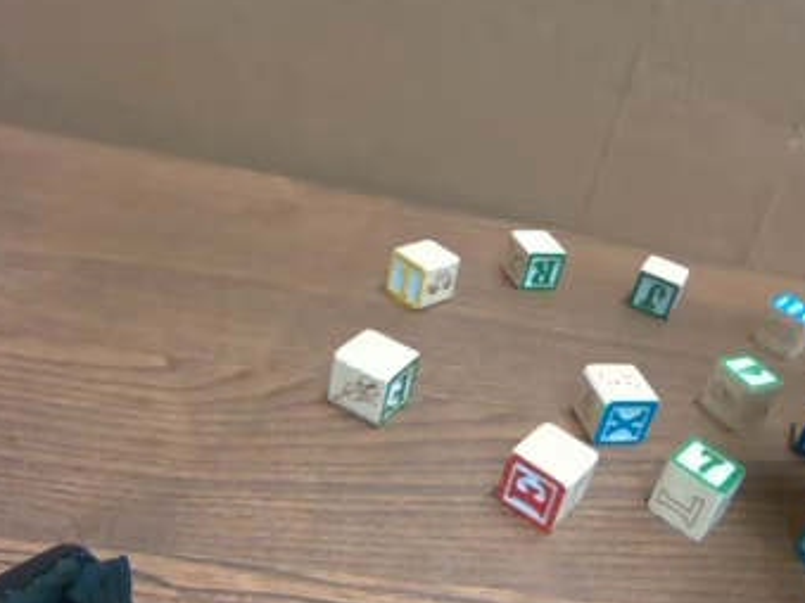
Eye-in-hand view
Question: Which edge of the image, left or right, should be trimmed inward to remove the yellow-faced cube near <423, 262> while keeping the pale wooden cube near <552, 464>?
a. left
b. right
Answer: a

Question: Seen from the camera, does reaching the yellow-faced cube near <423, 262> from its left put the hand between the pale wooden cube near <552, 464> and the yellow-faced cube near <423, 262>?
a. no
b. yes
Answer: a

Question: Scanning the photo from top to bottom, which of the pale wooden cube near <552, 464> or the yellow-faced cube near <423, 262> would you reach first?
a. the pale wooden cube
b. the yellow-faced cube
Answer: b

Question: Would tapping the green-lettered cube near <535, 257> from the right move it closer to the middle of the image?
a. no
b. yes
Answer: b

